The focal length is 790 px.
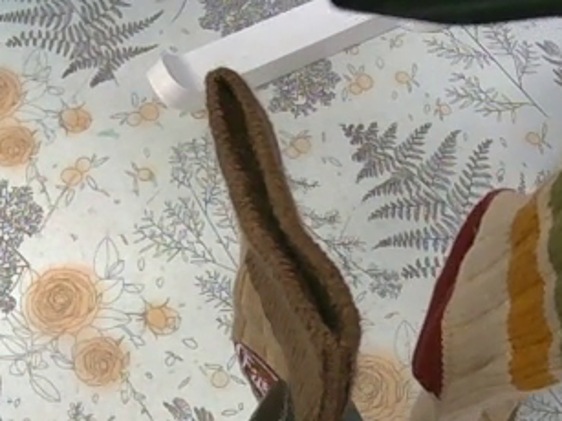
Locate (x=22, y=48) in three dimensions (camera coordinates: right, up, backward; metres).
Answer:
(-0.161, 0.100, -0.516)

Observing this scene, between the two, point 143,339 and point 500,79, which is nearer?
point 143,339

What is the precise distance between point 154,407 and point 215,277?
0.079 meters

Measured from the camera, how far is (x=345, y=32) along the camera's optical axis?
19.70 inches

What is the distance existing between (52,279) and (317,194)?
6.16 inches

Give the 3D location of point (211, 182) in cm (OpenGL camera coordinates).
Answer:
(-4.0, 1.5, -46.9)

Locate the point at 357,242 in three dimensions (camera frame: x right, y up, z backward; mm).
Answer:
(44, -19, -449)

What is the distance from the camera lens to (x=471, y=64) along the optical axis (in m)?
0.507

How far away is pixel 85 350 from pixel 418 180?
8.34 inches

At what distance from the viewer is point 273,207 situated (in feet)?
0.422

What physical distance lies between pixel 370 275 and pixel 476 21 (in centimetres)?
33.5

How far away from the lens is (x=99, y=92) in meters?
0.499

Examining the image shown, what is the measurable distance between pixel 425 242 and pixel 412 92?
103 mm

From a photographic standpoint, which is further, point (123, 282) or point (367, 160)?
point (367, 160)

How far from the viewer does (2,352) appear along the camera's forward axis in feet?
1.383

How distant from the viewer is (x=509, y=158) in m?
0.474

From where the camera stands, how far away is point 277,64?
49.2 centimetres

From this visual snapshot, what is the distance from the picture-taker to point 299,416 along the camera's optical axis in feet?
0.386

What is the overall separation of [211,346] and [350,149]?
0.146 m

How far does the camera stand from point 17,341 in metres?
0.424
